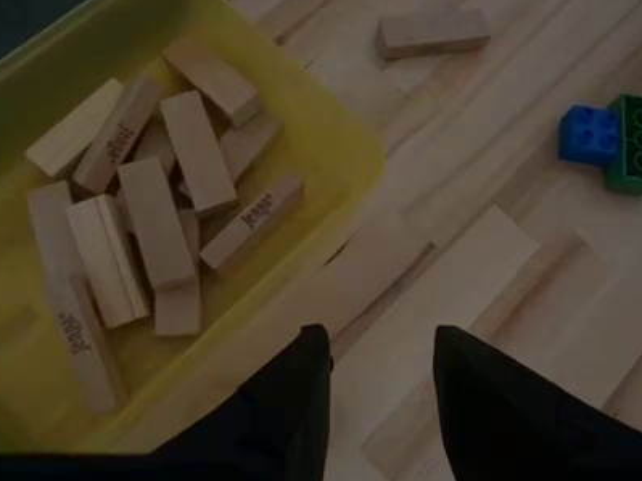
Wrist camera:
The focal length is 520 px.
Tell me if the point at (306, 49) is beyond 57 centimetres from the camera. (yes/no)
No.
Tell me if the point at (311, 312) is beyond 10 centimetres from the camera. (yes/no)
Yes.
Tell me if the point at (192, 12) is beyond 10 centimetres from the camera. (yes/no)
Yes.
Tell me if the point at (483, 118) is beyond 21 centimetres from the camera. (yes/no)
Yes.
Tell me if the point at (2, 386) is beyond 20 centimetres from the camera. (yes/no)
Yes.
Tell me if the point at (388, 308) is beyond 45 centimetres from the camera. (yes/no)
No.
